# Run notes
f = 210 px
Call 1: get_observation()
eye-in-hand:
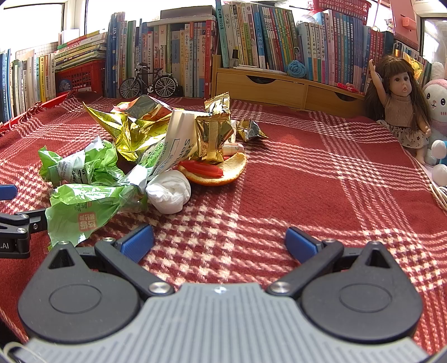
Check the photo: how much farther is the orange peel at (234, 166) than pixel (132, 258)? 0.115 m.
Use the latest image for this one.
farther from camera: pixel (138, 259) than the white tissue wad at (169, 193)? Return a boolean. False
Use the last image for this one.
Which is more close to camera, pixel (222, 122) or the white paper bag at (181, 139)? The white paper bag at (181, 139).
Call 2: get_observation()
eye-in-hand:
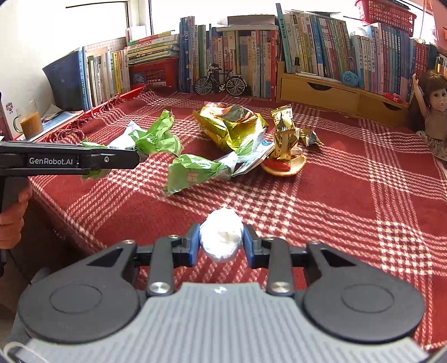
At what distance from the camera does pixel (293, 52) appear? 0.551 m.
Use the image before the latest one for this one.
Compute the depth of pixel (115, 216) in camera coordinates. 0.157 m.
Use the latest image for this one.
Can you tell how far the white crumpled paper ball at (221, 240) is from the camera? 0.117 m.
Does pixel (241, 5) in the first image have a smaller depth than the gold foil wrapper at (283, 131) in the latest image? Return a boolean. False
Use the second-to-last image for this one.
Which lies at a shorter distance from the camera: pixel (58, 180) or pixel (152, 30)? Pixel (58, 180).
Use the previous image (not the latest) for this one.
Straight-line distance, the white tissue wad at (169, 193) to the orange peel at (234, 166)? 0.089 m.
